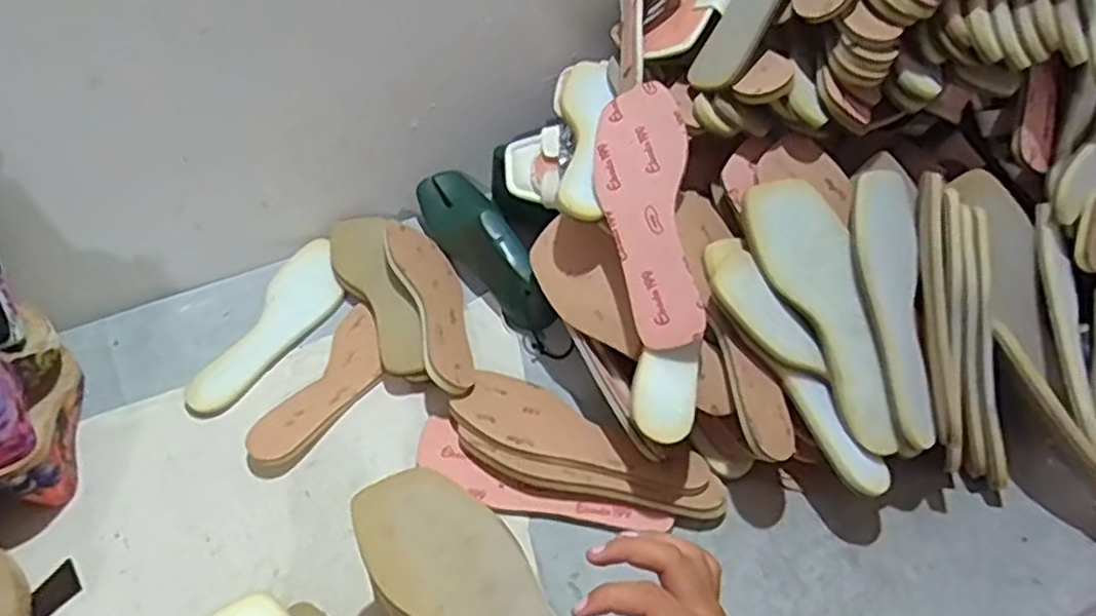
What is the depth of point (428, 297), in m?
0.752
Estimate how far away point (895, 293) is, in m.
0.619
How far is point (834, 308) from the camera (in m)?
0.614
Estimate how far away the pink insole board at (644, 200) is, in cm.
63.3
